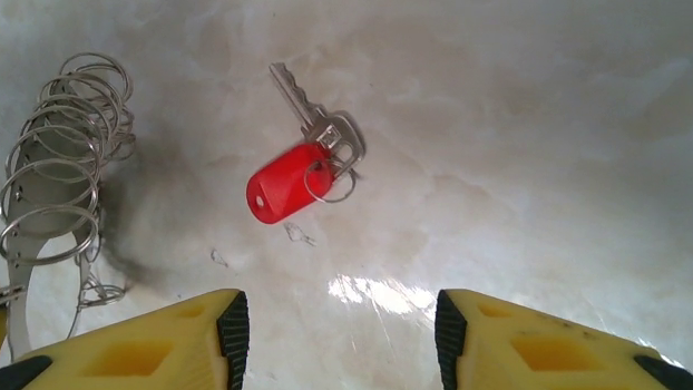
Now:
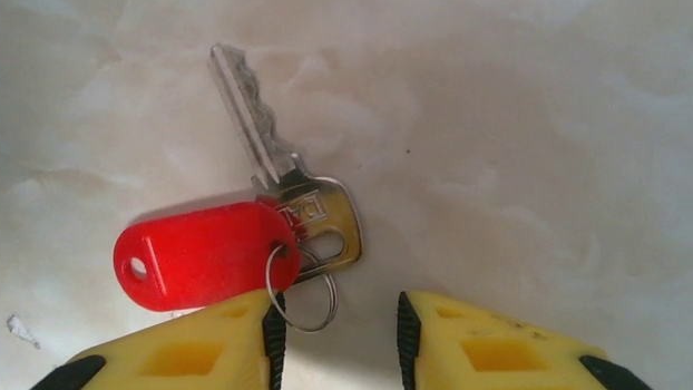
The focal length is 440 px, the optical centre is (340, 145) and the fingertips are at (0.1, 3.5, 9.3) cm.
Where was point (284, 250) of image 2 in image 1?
[323, 165]
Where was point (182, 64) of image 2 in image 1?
[259, 80]
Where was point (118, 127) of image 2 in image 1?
[239, 125]
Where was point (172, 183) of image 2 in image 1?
[267, 146]
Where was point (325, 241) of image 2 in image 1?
[343, 151]
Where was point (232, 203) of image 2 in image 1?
[295, 146]
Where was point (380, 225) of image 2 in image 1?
[370, 132]
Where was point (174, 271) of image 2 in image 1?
[276, 197]
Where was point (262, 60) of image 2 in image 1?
[292, 64]
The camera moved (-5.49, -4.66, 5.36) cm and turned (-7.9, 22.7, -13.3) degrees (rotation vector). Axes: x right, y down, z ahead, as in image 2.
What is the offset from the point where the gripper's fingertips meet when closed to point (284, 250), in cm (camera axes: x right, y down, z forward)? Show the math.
In image 1: (323, 165)
Lens distortion: small
Corrected for the turn = (323, 165) rotated by (7.9, -22.7, 13.3) degrees = (139, 76)
Parallax in y = 76 - 250 = -174 px
Pixels from centre = 76 - 145 = -69 px
Depth = (focal length * move down - pixels from centre * move ahead) / parallax = (440 * (-4.66) - (-69) * 5.36) / (-174) = (-2050.4 - (-369.84)) / (-174) = -1680.56 / (-174) = 9.7 cm
Right of the camera = (x - centre x) * depth / focal length = (284 - 340) * 9.7 / 440 = -1.2 cm
Down from the camera = (y - centre y) * depth / focal length = (250 - 145) * 9.7 / 440 = 2.3 cm
From the fingertips = (right, down, depth) - fingertips = (-1.2, 2.3, 9.7) - (0.1, 3.5, 9.3) = (-1.3, -1.2, 0.4) cm
Would closing now pinch that exact spot? maybe
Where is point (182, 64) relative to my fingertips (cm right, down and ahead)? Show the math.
In image 1: (259, 80)
Lens distortion: small
Corrected for the turn = (259, 80) rotated by (7.9, -22.7, 13.3) degrees = (78, -44)
Parallax in y = -44 - 64 = -108 px
Pixels from centre = -44 - 145 = -189 px
Depth = (focal length * move down - pixels from centre * move ahead) / parallax = (440 * (-4.66) - (-189) * 5.36) / (-108) = (-2050.4 - (-1013.04)) / (-108) = -1037.36 / (-108) = 9.6 cm
Right of the camera = (x - centre x) * depth / focal length = (182 - 340) * 9.6 / 440 = -3.4 cm
Down from the camera = (y - centre y) * depth / focal length = (64 - 145) * 9.6 / 440 = -1.8 cm
From the fingertips = (right, down, depth) - fingertips = (-3.4, -1.8, 9.6) - (0.1, 3.5, 9.3) = (-3.5, -5.3, 0.3) cm
Would closing now pinch that exact spot? no
